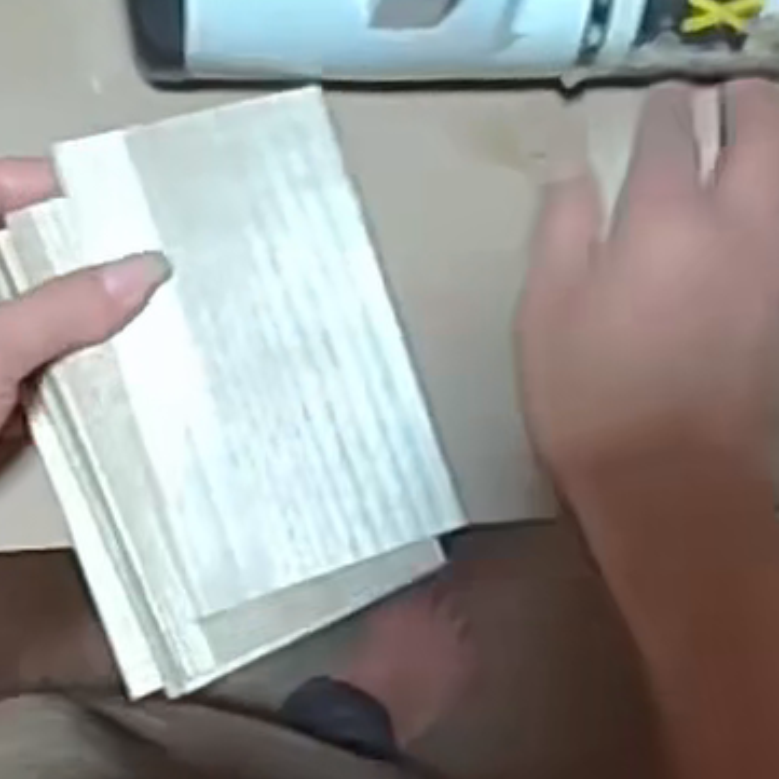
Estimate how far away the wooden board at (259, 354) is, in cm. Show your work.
Edge pixels: (182, 116), (336, 574)
Actual span ≈ 16.1 cm
Span in pixels = √((336 - 182)² + (574 - 116)²) = 483 px
Focal length ≈ 1560 px
Depth = focal length · actual span / span in pixels = 1560 · 16.1 / 483 = 52.0 cm
